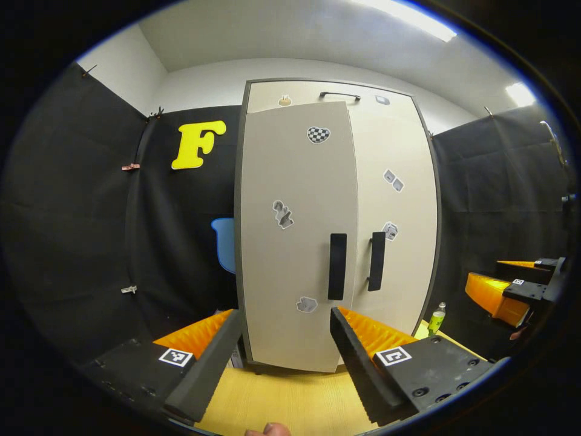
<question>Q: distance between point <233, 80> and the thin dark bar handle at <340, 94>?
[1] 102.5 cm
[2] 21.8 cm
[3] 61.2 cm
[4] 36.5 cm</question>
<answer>[1] 102.5 cm</answer>
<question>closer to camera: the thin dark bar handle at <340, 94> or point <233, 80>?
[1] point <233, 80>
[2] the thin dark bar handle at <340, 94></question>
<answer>[2] the thin dark bar handle at <340, 94></answer>
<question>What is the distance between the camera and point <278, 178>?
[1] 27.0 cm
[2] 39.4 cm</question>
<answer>[2] 39.4 cm</answer>
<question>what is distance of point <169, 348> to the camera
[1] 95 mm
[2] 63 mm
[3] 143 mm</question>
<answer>[2] 63 mm</answer>
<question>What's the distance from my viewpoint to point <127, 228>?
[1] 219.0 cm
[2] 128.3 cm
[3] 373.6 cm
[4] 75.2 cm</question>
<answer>[4] 75.2 cm</answer>
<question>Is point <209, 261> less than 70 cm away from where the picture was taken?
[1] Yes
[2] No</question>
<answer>[2] No</answer>
